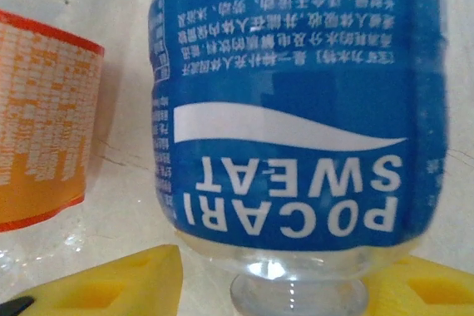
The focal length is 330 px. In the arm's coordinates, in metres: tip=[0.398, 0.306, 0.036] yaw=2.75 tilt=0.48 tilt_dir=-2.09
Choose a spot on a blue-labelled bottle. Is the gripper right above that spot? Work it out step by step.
Blue-labelled bottle: pixel (288, 104)
Going straight down, the gripper lands at: (264, 261)
Offset right in the image ≈ 0.001 m
Offset up in the image ≈ 0.039 m
Image right, in the arm's axes = (cos(yaw), sin(yaw)) = (cos(2.75), sin(2.75)) = (-0.924, 0.382)
Image up, in the arm's axes = (-sin(yaw), cos(yaw)) = (-0.382, -0.924)
Move = offset right × image right + offset up × image up = 0.001 × (-0.924, 0.382) + 0.039 × (-0.382, -0.924) = (-0.016, -0.036) m
Goal = tip + move = (0.398, 0.306) + (-0.016, -0.036) = (0.382, 0.270) m
Distance to move = √((-0.016)² + (-0.036)²) = 0.039 m
Lined up (within 0.02 m)? 0.039 ≥ 0.02, so no
